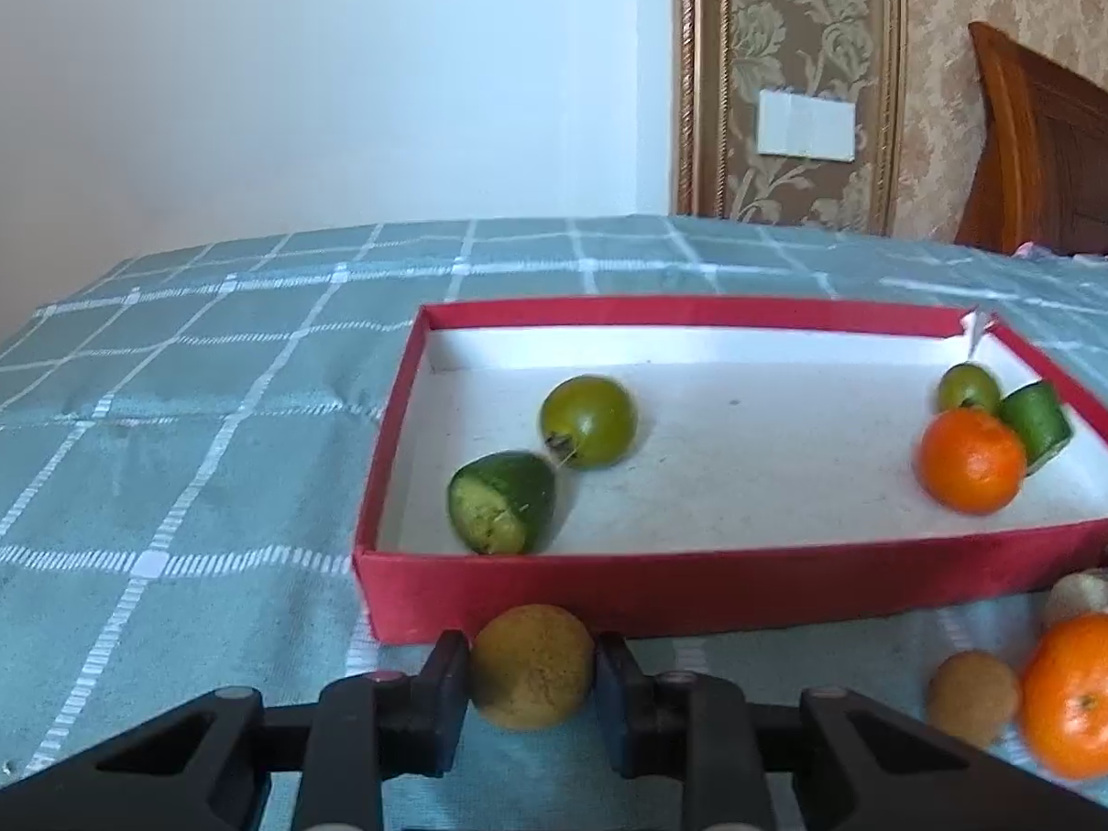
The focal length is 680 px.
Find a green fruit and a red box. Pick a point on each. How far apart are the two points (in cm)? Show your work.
Green fruit: pixel (499, 497), depth ≈ 19.5 cm
Red box: pixel (784, 476), depth ≈ 24.6 cm
Difference across the image ≈ 10.5 cm
Depth difference = 24.6 - 19.5 = 5.1 cm
Distance = √(difference across the image² + depth difference²) = √(10.5² + 5.1²) = 11.7 cm
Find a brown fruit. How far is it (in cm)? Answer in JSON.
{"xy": [972, 695], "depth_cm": 13.7}
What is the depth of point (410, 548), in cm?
20.9
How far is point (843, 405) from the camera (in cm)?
29.3
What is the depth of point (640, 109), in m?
0.795
